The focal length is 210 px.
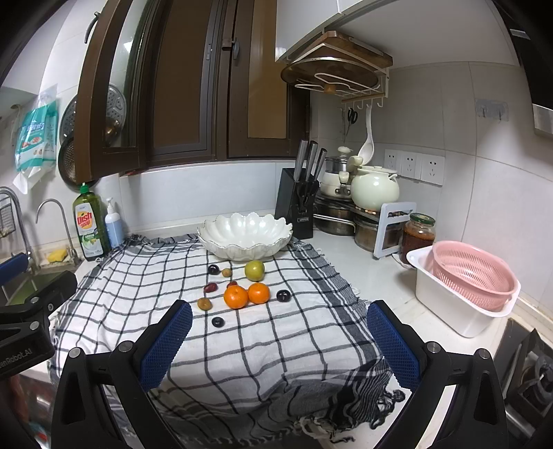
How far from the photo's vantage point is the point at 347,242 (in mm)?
707

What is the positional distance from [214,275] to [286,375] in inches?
12.42

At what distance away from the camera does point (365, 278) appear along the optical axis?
49.9cm

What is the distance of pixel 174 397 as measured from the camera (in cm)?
20.7

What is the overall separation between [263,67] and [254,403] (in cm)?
105.4

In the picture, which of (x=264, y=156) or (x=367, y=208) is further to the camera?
(x=264, y=156)

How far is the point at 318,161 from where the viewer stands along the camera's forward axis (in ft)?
1.965

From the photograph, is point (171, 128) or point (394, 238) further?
point (171, 128)

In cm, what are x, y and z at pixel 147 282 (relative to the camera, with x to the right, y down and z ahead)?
(-32.9, 11.0, 45.0)

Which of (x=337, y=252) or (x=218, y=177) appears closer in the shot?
(x=337, y=252)

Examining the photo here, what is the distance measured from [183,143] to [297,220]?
1.843ft

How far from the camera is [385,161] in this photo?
691mm

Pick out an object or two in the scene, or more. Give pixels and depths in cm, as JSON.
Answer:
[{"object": "white scalloped bowl", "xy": [245, 238], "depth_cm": 69.9}, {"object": "green fruit", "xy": [254, 270], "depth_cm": 46.8}, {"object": "jar", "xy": [416, 235], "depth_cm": 50.3}, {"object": "checked cloth", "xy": [259, 338], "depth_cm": 32.4}, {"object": "white tub", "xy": [446, 305], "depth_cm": 31.0}, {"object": "knife block", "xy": [297, 204], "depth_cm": 67.7}]

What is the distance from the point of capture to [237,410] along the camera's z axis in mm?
243

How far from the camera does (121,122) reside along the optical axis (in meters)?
0.474

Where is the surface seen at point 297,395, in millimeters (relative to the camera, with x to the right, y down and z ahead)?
(24, 208, 225)

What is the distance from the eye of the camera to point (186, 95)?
0.669 meters

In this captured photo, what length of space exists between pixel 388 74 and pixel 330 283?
2.247 ft
